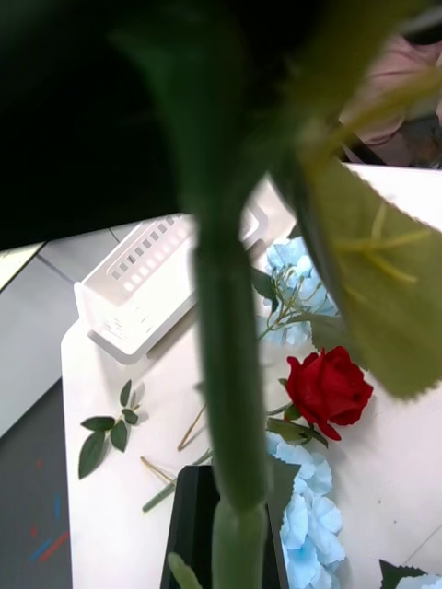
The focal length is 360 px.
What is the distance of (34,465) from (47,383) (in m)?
0.624

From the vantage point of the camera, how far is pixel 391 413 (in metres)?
0.339

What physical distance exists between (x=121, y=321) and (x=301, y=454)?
546mm

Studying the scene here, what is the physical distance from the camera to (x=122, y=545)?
433 mm

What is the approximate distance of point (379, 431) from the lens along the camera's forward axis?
0.336m

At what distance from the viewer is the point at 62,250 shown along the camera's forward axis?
91.84 inches

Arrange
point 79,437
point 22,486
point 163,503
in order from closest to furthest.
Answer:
1. point 163,503
2. point 79,437
3. point 22,486

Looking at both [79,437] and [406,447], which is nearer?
[406,447]

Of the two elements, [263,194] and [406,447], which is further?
[263,194]

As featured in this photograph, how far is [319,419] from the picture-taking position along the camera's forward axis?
0.337 m

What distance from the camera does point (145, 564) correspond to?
39.8 centimetres

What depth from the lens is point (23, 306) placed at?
7.753 ft

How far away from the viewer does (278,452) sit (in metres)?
0.311

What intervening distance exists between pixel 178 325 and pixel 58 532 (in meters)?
1.630

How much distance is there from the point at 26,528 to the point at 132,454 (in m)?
1.864

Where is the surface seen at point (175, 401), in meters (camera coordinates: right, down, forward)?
(-0.061, 0.158, 0.539)

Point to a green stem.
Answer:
(226, 369)

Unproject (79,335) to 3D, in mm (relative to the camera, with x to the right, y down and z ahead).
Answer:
(-352, 103, 932)
